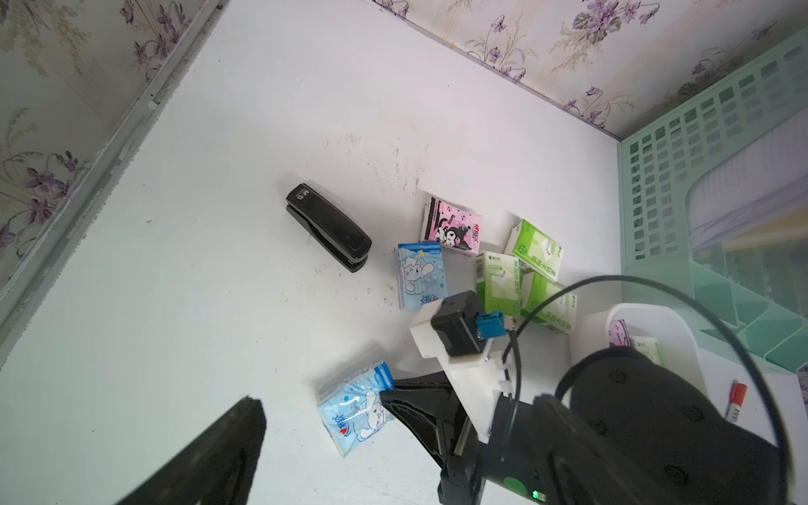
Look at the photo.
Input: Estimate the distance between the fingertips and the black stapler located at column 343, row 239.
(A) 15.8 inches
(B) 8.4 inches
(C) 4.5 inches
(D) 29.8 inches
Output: B
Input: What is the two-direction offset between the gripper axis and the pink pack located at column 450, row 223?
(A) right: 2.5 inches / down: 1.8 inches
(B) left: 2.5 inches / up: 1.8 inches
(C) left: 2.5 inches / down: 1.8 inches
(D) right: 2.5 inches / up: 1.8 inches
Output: A
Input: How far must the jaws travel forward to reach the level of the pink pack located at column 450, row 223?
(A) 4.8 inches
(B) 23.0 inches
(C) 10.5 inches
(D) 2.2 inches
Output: C
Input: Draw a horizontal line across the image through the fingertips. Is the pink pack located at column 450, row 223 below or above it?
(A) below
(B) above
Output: B
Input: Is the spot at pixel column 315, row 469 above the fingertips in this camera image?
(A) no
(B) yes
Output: A
